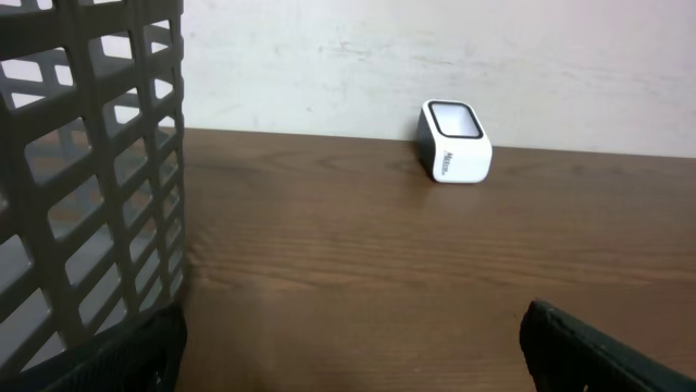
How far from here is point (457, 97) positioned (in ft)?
1.897

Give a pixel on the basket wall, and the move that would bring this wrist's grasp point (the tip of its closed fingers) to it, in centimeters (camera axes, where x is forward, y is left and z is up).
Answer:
[87,164], offset (3.4, 9.6, 4.6)

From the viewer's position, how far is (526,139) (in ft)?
2.082

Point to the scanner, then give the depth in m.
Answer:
(455, 141), 0.482 m

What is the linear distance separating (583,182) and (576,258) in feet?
0.739

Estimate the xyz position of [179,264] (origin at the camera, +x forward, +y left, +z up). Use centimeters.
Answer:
(25.1, 12.1, -4.8)

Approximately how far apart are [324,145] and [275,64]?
140 mm

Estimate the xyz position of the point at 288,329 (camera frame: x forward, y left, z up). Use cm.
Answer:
(28.1, 4.9, -10.5)

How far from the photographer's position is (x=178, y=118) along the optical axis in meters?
0.207

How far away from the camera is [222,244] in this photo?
352 mm

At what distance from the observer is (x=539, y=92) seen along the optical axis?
1.929 ft

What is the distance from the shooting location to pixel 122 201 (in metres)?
0.156

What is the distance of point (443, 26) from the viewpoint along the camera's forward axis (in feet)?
1.700

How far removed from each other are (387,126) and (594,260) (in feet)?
1.141

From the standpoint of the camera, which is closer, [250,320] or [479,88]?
[250,320]

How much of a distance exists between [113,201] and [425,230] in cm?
32.6

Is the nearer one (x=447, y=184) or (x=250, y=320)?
(x=250, y=320)

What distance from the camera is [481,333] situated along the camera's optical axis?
30.1 cm

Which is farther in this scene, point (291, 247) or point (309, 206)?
point (309, 206)
